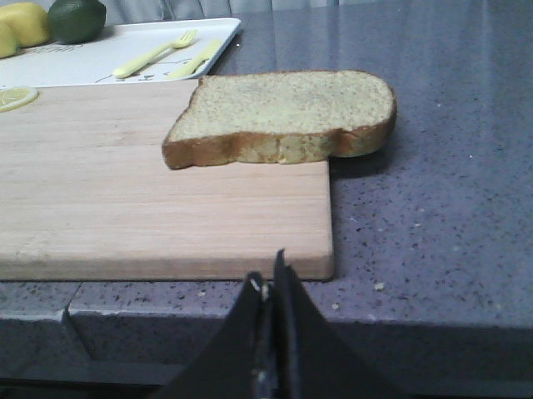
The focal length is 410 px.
Need depth of the wooden board at (151, 209) from the camera. Use inches.

8.7in.

In this image, is the bread at (283, 116) less than 3in from the tips of the fingers?

No.

What is the lateral distance, with direction, from the gripper tips to the wooden board at (151, 209)? Use inches.

Left by 2.5in.

